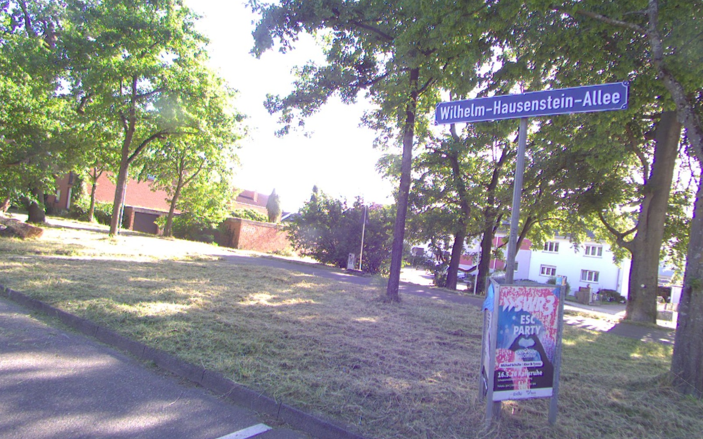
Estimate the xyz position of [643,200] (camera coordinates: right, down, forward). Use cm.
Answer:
(1093, -66, 1603)

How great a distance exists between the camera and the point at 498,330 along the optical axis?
26.0ft

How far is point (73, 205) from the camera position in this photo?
124ft

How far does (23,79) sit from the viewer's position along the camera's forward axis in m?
19.2

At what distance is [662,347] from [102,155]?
22726mm

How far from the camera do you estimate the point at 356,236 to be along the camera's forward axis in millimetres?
23073

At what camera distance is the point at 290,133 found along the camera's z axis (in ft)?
38.4

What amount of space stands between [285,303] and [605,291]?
42.8 meters

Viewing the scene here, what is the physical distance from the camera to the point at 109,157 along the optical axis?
20742 mm

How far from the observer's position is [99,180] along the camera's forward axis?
138 ft

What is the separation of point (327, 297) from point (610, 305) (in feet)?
125

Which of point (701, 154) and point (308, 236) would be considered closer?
point (701, 154)

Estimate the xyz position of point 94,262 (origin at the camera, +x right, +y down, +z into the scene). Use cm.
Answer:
(-647, 105, 1098)

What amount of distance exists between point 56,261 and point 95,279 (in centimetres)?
271

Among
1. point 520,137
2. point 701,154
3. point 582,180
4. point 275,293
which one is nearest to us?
point 520,137

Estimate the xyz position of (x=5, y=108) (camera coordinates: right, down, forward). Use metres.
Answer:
(-13.45, -4.12, 17.33)

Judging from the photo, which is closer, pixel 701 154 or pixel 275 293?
pixel 701 154

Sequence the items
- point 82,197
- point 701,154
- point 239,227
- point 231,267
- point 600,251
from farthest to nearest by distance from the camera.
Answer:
point 600,251 → point 82,197 → point 239,227 → point 231,267 → point 701,154

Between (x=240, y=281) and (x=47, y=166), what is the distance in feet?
49.8

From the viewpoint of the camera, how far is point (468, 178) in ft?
87.7

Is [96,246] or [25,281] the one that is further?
[96,246]

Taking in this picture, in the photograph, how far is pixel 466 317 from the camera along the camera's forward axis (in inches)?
355

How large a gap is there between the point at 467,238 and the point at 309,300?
1826 cm
